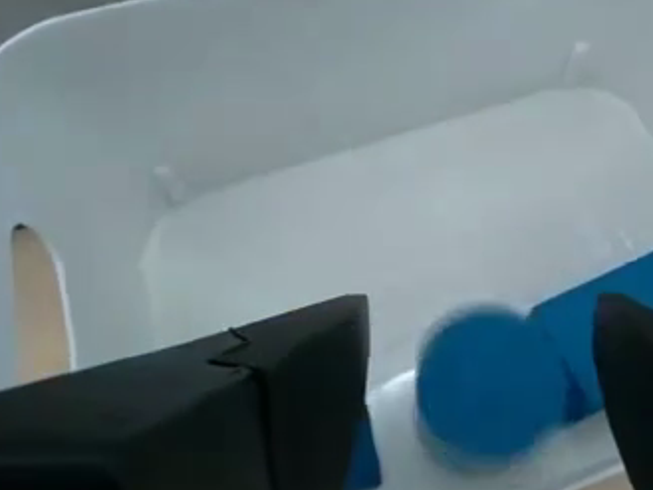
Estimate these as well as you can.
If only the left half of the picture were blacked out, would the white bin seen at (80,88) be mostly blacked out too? yes
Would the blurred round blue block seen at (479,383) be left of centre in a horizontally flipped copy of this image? yes
